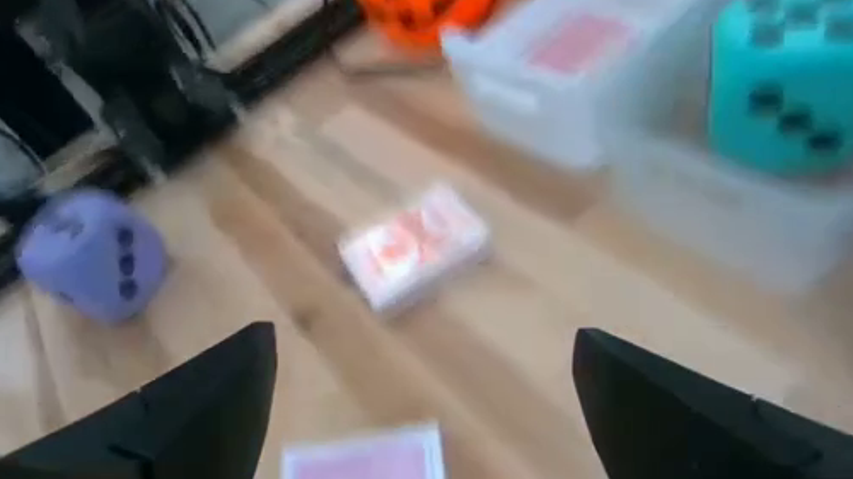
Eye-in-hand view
If this scene were split into depth-ordered layers for compositing, would the layer for the purple die at (92, 251) sit below the layer for the teal die at (802, 74)? Answer: yes
Suppose a pointer is wrongly resting on the purple die at (92, 251) instead of the teal die at (802, 74). To fix it, should it slide right or left in the picture? Answer: right
To bring the purple die at (92, 251) horizontally closer to the teal die at (802, 74), is moving it leftward in the image the wrong way? Answer: yes
Tearing strips off a print of this image starting at its top, which of the teal die at (802, 74) or the purple die at (92, 251) is torn away first? Answer: the teal die
